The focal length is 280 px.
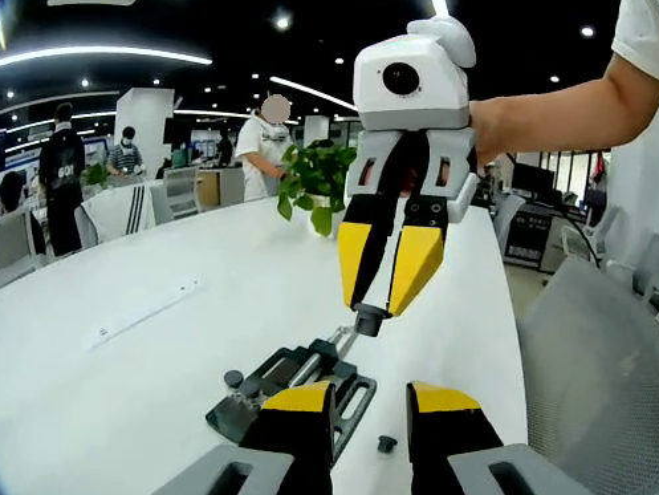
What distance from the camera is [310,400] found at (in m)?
0.087

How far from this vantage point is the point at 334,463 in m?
0.198

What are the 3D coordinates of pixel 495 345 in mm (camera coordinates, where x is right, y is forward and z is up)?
(251, 355, -150)

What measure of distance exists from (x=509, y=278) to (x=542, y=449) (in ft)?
8.504

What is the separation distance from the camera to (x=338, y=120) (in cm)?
594.3

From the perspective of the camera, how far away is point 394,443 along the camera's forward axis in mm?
209

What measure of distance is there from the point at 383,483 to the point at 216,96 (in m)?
6.916

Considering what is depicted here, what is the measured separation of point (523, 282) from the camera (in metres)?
2.194

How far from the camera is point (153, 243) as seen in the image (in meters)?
0.794

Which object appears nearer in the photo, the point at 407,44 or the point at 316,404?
the point at 316,404

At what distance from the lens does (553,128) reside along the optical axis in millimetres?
181

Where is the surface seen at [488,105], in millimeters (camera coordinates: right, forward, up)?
(132, 191, 126)

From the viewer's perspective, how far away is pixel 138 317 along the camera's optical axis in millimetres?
403

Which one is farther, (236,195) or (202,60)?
(236,195)

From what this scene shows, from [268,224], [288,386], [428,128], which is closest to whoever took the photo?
[428,128]

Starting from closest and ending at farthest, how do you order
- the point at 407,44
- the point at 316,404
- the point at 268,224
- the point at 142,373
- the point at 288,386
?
the point at 316,404
the point at 407,44
the point at 288,386
the point at 142,373
the point at 268,224

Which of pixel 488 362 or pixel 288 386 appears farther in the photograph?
pixel 488 362

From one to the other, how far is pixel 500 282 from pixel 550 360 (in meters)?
0.339

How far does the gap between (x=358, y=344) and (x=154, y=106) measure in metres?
6.134

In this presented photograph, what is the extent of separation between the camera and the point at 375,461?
200 mm

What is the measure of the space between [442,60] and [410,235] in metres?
0.108

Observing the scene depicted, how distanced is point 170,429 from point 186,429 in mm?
20

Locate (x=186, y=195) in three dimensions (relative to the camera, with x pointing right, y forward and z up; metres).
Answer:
(-1.687, 2.949, 0.614)
